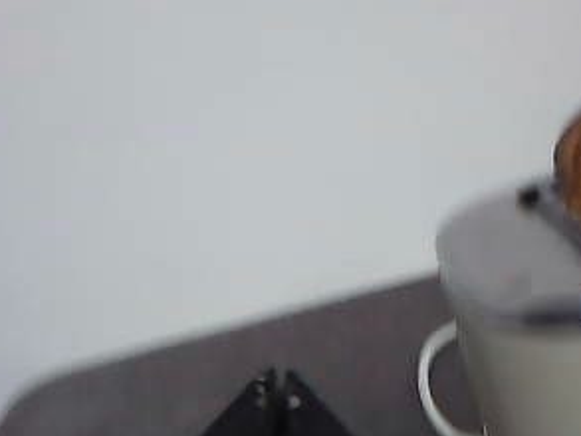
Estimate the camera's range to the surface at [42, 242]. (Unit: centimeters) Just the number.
83.3

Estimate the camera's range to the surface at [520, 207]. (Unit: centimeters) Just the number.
41.4

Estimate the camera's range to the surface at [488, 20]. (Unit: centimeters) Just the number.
78.9

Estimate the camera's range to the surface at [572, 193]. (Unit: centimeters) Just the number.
39.8

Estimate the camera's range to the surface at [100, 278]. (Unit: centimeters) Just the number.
84.5

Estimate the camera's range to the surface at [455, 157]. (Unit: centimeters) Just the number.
82.4

